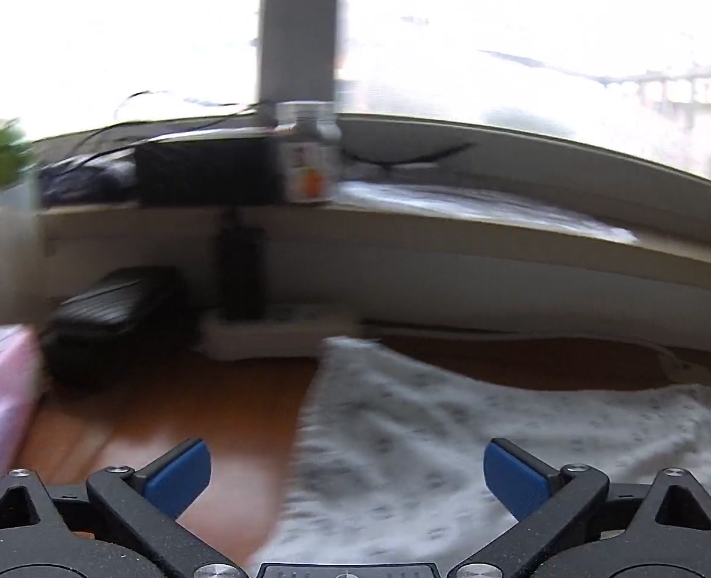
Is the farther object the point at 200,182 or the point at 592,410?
the point at 200,182

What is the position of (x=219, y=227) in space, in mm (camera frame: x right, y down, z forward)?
(-99, -47, 319)

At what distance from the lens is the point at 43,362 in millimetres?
266

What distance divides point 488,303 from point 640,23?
41.1 cm

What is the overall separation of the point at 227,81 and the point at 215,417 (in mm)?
390

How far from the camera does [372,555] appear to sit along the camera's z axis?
0.165 metres

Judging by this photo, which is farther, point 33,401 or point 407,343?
point 407,343

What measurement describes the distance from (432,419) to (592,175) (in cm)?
34.3

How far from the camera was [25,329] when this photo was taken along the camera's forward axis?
0.249 meters

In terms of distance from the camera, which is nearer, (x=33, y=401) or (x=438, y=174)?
(x=33, y=401)

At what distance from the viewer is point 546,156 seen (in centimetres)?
42.2

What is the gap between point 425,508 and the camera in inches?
7.41

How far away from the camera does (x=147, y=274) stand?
33.9cm

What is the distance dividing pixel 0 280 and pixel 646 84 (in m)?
0.702

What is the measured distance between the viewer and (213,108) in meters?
0.485

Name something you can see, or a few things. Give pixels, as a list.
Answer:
- window (458, 45)

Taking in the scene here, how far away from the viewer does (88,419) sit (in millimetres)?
242

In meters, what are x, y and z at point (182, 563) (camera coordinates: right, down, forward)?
(-0.027, 0.042, 0.057)
